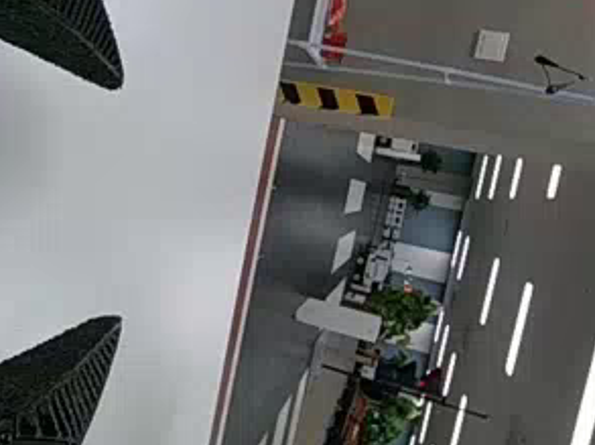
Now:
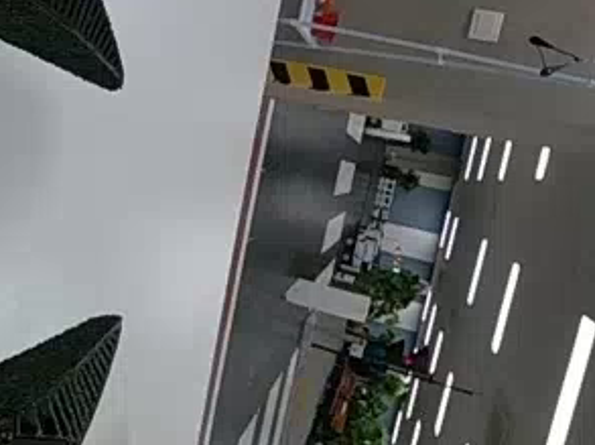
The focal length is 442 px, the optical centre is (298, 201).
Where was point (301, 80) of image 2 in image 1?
[311, 100]
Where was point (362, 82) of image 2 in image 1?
[370, 101]
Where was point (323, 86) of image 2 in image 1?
[333, 105]
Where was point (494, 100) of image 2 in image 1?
[501, 118]
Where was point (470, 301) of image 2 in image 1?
[483, 322]
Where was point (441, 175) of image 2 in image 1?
[452, 195]
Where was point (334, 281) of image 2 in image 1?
[344, 301]
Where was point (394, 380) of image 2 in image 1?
[407, 404]
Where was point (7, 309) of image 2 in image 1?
[41, 298]
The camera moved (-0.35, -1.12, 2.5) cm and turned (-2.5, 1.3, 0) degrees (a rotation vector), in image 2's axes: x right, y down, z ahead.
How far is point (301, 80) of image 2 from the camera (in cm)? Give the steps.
Match in image 1: (311, 100)
Lens distortion: small
Without the rotation = (311, 100) rotated by (2.5, -1.3, 0) degrees = (301, 80)
Parallax in x = 301 - 301 = 0 px, too small to triangulate
Estimated depth: about 205.4 cm
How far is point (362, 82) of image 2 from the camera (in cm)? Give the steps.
Match in image 1: (370, 101)
Lens distortion: small
Without the rotation = (370, 101) rotated by (2.5, -1.3, 0) degrees = (360, 81)
Parallax in x = 360 - 362 = -2 px, too small to triangulate
Estimated depth: about 196.6 cm
